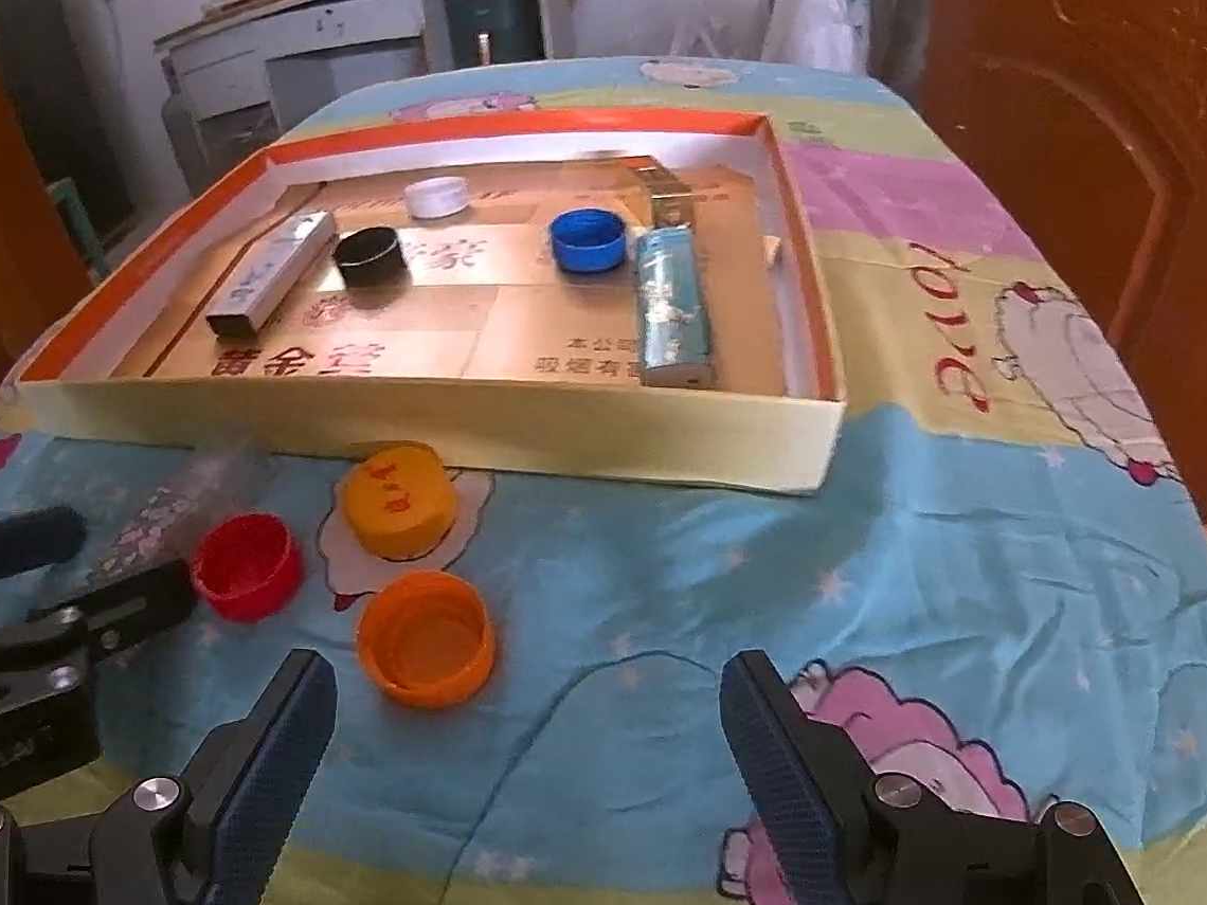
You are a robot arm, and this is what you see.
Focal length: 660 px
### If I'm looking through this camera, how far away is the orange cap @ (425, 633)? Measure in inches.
5.7 inches

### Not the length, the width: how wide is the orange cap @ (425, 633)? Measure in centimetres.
3.0 centimetres

